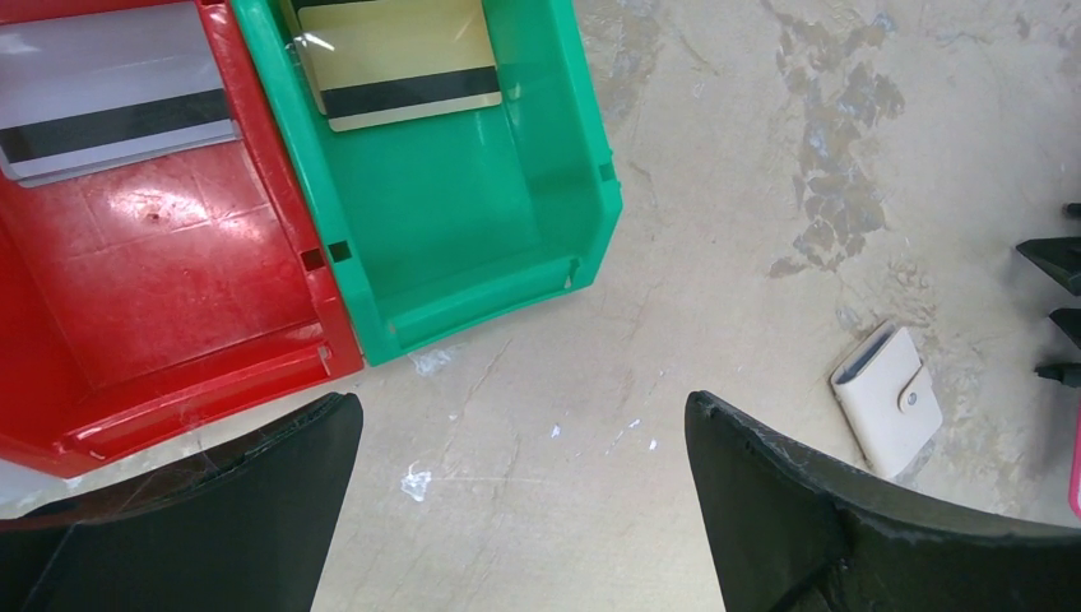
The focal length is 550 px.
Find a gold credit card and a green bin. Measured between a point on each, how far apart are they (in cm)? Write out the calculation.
Gold credit card: pixel (399, 60), depth ≈ 25.8 cm
Green bin: pixel (463, 200), depth ≈ 28.8 cm
Gap in the image plane ≈ 6.6 cm
Depth gap = 28.8 - 25.8 = 3.0 cm
Total distance = √(gap in the image plane² + depth gap²) = √(6.6² + 3.0²) = 7.2 cm
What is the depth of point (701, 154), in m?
0.340
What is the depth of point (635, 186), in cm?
32.5
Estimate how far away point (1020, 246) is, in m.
0.462
